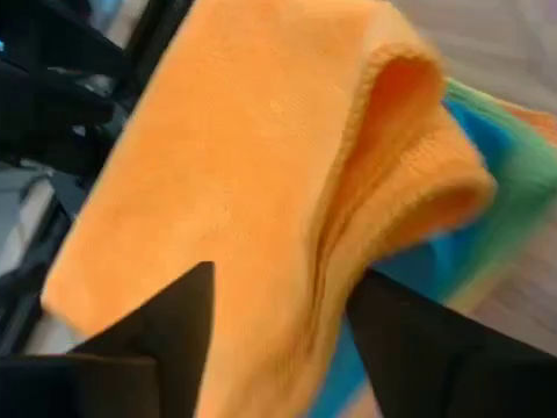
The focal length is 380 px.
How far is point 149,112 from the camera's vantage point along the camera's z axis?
154 mm

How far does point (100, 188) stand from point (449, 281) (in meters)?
0.148

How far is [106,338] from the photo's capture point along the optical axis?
0.061m

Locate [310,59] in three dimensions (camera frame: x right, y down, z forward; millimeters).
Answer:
(10, -50, 127)

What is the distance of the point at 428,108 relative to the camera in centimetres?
10.5

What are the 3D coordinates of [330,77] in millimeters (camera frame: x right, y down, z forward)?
(16, -43, 123)

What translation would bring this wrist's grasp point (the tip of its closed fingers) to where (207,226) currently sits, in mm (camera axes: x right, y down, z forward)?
(-31, -12, 42)

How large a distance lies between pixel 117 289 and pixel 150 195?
0.158 ft

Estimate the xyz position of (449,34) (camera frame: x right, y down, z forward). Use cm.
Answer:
(9.8, -10.1, 22.4)

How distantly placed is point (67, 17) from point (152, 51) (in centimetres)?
17.8

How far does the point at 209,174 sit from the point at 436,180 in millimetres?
85

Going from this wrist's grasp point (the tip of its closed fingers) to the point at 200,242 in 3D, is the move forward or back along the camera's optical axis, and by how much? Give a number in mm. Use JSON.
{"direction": "forward", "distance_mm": 43}

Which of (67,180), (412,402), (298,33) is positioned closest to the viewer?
(412,402)

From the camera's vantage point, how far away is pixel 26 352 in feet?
1.404

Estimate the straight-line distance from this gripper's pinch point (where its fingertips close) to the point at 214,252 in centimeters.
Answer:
5.0

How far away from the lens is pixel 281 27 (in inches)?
5.21

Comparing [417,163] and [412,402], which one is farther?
[417,163]

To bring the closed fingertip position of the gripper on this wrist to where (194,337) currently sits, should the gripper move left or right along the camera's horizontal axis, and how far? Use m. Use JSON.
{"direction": "left", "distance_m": 0.020}

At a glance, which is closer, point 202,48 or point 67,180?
point 202,48

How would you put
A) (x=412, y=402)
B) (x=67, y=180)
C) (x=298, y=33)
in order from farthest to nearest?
1. (x=67, y=180)
2. (x=298, y=33)
3. (x=412, y=402)

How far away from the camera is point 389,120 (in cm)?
10.7

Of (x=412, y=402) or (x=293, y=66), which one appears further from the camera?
(x=293, y=66)

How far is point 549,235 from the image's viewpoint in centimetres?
17.2

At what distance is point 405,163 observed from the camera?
0.106 meters

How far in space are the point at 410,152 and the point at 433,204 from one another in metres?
0.016

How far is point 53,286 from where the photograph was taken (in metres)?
0.180
